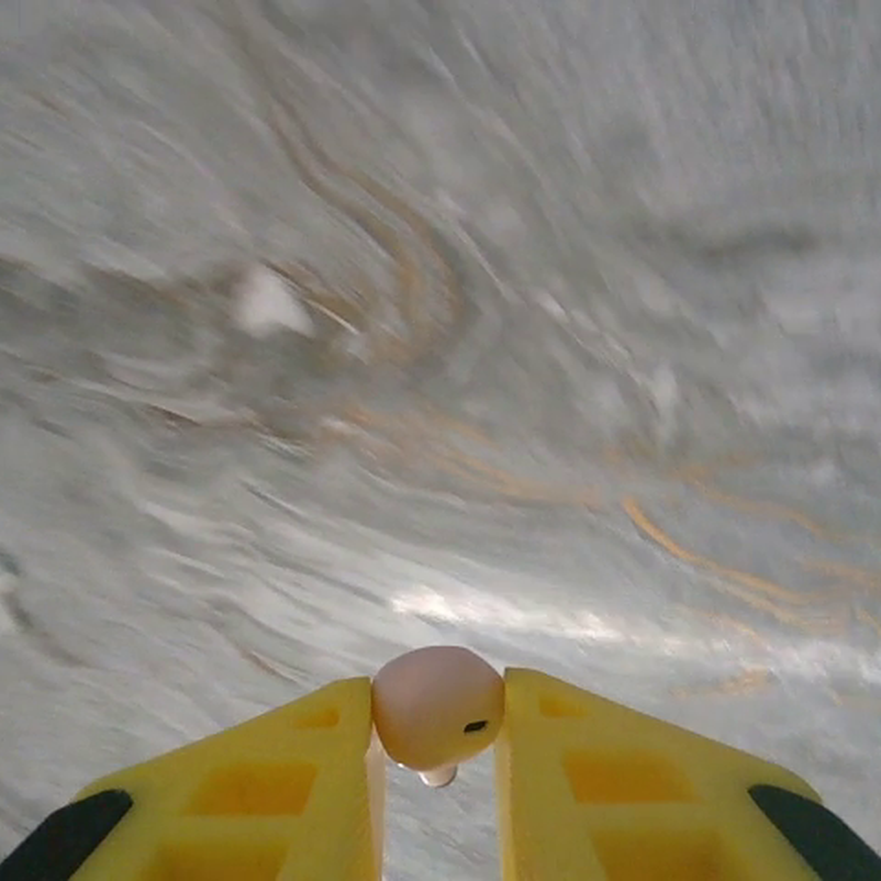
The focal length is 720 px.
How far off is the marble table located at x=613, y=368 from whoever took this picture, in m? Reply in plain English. Looking through the camera, the marble table located at x=613, y=368 is about 0.161 metres away.
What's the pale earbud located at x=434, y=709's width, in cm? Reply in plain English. The pale earbud located at x=434, y=709 is roughly 1.5 centimetres across.
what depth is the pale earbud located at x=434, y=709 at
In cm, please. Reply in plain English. The pale earbud located at x=434, y=709 is at a depth of 8.1 centimetres.
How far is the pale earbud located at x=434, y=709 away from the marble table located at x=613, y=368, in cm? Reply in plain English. A straight line from the pale earbud located at x=434, y=709 to the marble table located at x=613, y=368 would be 10.1 centimetres long.
